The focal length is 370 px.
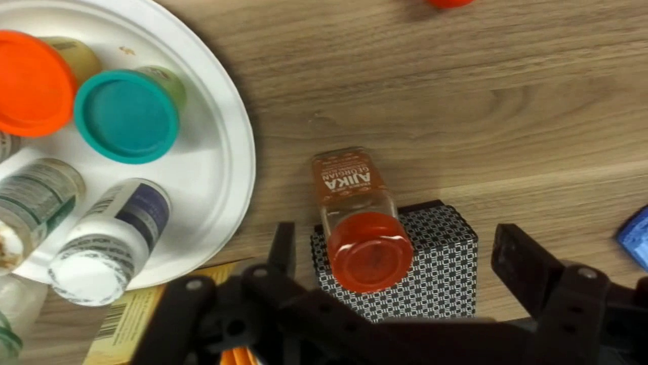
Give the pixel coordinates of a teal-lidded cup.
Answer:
(128, 116)

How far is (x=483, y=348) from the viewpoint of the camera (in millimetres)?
86

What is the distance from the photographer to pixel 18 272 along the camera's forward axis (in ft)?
0.892

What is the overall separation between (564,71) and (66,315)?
446 millimetres

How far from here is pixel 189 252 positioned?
0.285 m

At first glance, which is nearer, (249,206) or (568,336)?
(568,336)

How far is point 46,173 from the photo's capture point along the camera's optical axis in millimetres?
238

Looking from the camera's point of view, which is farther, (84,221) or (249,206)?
(249,206)

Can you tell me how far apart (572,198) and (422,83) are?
181mm

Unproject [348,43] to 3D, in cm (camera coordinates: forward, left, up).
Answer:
(24.4, -1.5, 9.3)

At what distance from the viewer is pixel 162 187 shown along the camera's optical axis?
0.273 metres

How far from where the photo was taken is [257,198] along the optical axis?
0.289m

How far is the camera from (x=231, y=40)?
23.5 cm

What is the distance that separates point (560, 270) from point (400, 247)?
0.079 m

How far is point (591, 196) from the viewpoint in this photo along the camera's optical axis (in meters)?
0.326

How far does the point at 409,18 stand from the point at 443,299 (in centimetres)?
20.1

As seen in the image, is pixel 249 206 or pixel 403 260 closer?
pixel 403 260

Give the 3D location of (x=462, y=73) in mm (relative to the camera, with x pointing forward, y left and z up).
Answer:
(262, -97, 78)
